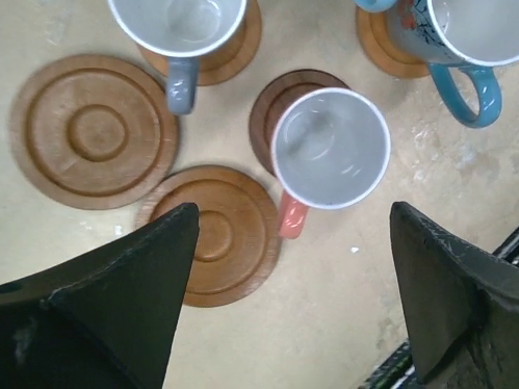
Which side of the frame should the arm head for if it wants to touch the dark brown grooved wooden coaster at [95, 139]: left or right? Left
Suppose you trimmed away the left half of the picture. Would most of the dark brown grooved wooden coaster at [95, 139] remain? No
